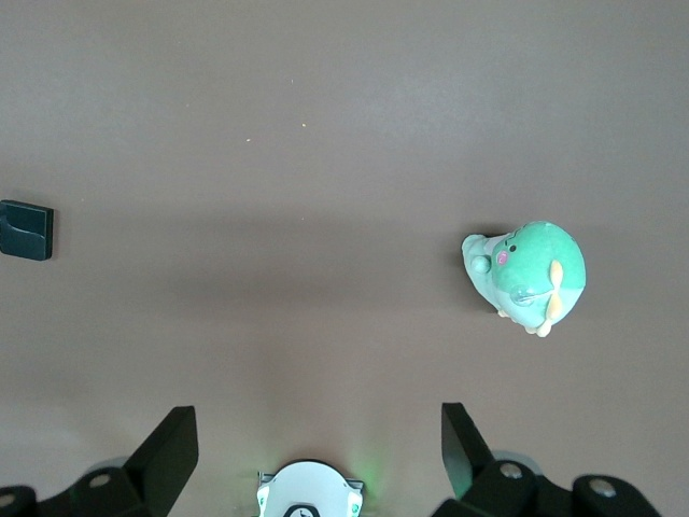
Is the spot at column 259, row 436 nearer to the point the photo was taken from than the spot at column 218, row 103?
no
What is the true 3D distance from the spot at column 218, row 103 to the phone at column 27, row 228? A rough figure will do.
14 inches
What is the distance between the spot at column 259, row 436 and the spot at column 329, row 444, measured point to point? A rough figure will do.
5 inches
